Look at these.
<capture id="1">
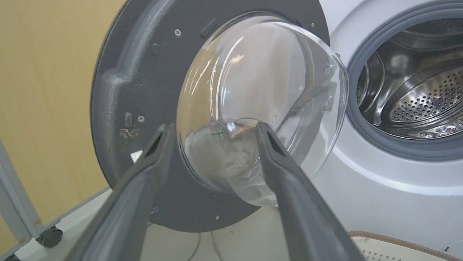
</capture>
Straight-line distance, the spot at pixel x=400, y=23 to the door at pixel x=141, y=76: 50.7 cm.
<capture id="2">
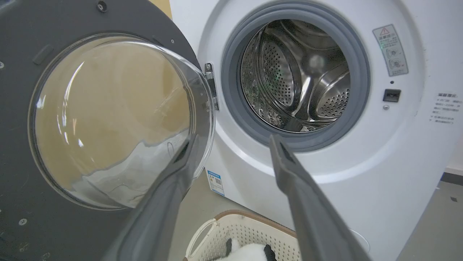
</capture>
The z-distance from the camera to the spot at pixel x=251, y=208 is 64.6 cm.
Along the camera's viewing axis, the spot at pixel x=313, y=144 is 41.2 cm out.
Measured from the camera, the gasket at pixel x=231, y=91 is 50.8 cm away.
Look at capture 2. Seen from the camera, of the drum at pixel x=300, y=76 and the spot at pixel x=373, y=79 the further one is the drum at pixel x=300, y=76.
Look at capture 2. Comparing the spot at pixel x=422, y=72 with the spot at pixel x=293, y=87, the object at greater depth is the spot at pixel x=293, y=87.
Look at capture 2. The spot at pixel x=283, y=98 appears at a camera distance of 81.0 cm.
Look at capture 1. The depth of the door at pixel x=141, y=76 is 21.5 cm.
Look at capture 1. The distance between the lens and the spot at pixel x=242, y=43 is 25.0 cm.
